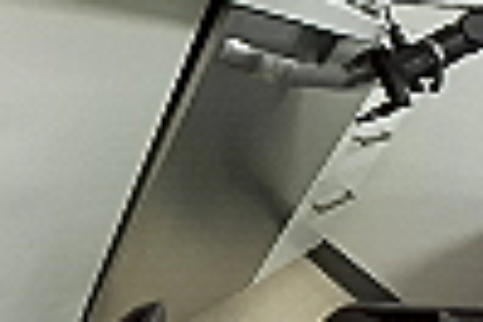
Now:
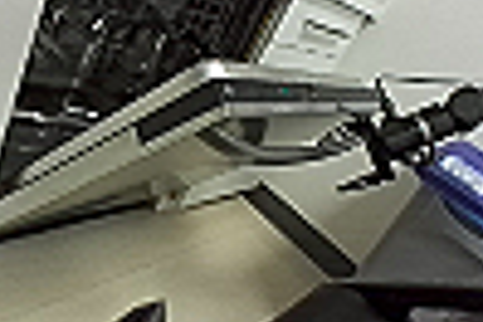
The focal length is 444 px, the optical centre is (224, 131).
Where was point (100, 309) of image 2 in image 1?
out of view
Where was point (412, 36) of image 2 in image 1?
hidden
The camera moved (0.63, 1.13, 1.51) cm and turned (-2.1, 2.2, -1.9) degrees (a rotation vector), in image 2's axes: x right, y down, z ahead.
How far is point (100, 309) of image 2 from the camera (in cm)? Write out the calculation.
Match in image 1: out of view, so can't triangulate
Estimated depth ≈ 109.7 cm
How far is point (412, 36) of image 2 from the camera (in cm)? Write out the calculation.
Match in image 1: hidden, so can't triangulate
Estimated depth ≈ 142.2 cm
